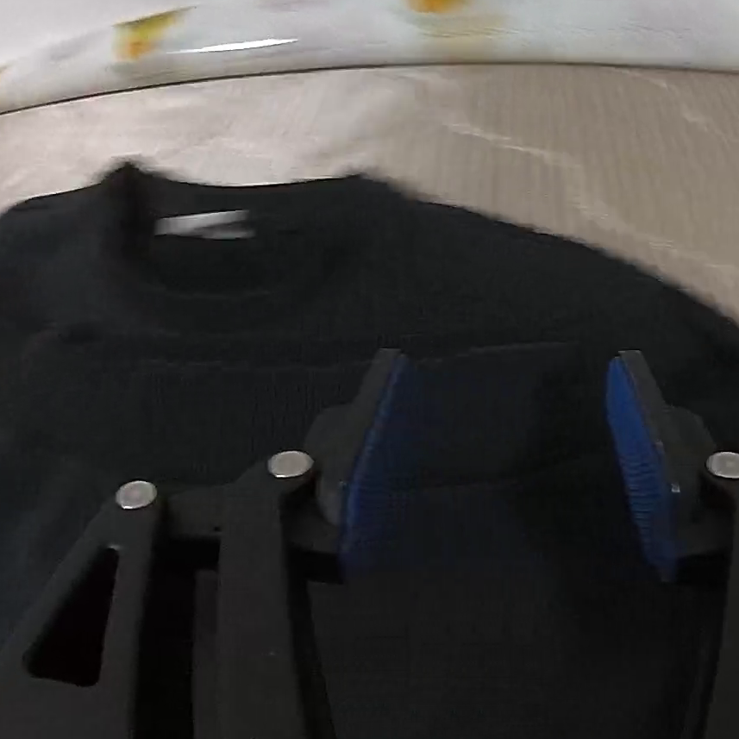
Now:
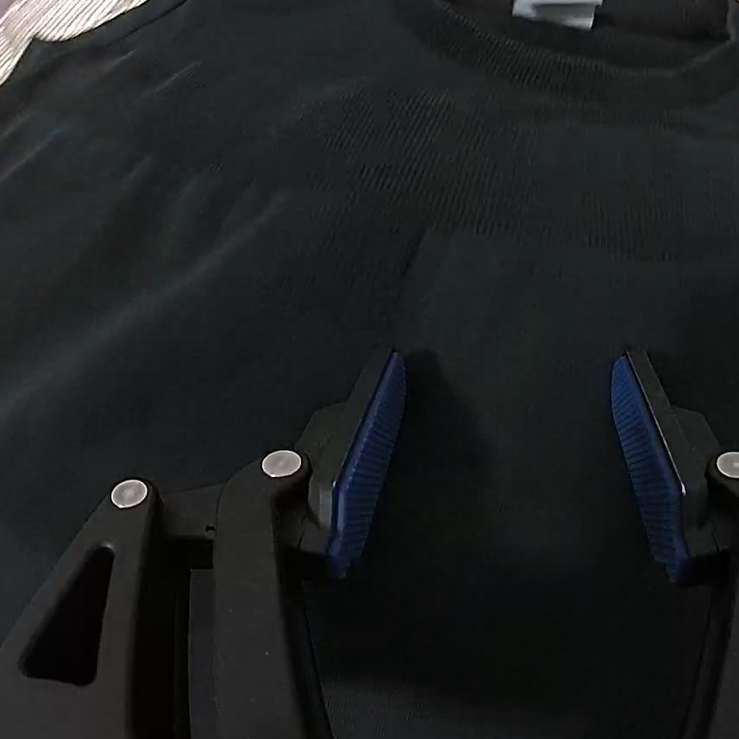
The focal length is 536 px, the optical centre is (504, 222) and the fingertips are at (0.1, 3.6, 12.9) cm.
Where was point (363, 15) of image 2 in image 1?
[89, 253]
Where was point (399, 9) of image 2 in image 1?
[104, 247]
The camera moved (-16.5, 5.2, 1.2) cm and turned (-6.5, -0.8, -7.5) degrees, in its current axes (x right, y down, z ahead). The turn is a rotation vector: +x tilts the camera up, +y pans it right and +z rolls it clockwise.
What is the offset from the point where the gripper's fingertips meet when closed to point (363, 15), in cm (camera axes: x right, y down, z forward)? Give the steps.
Match in image 1: (89, 253)
Lens distortion: too large to triangulate
Depth ~ 21.1 cm
Right of the camera ~ -6.0 cm
Down from the camera ~ -8.8 cm
From the fingertips = (right, down, depth) - fingertips = (-6.0, -8.8, 21.1) - (0.1, 3.6, 12.9) = (-6.1, -12.4, 8.2) cm
Between the fingers? no
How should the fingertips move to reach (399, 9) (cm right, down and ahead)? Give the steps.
Match in image 1: (104, 247)
Lens distortion: too large to triangulate
Depth ~ 21.1 cm
Right of the camera ~ -4.4 cm
Down from the camera ~ -9.0 cm
From the fingertips = (right, down, depth) - fingertips = (-4.4, -9.0, 21.1) - (0.1, 3.6, 12.9) = (-4.5, -12.6, 8.2) cm
Between the fingers? no
